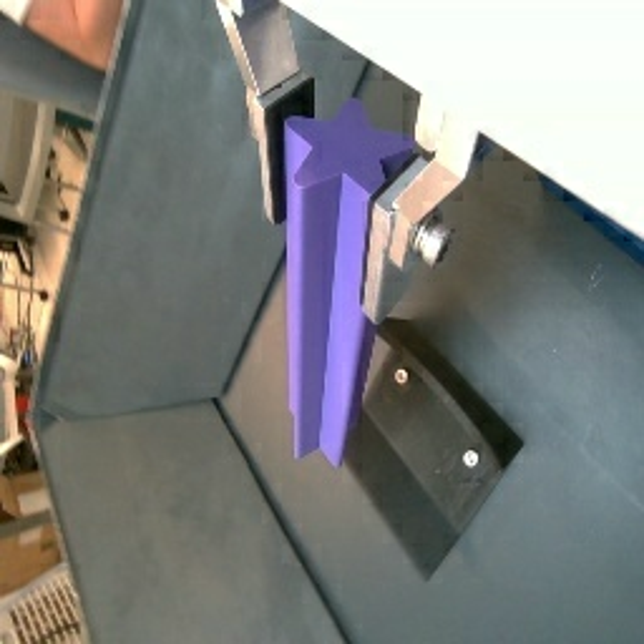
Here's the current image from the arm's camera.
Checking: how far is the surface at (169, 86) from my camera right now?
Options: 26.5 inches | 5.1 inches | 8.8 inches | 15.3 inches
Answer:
15.3 inches
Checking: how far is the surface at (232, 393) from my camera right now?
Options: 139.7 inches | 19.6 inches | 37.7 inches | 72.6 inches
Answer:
19.6 inches
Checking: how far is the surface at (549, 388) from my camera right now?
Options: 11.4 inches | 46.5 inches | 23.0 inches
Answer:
11.4 inches
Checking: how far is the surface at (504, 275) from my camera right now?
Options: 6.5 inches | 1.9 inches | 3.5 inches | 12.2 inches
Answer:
12.2 inches
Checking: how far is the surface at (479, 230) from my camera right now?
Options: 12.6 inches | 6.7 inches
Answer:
12.6 inches
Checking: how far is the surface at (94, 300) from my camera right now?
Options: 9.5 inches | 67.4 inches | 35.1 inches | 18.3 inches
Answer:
18.3 inches
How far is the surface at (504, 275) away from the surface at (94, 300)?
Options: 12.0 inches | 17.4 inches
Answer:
17.4 inches
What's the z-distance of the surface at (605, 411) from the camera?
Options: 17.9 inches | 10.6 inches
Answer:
10.6 inches
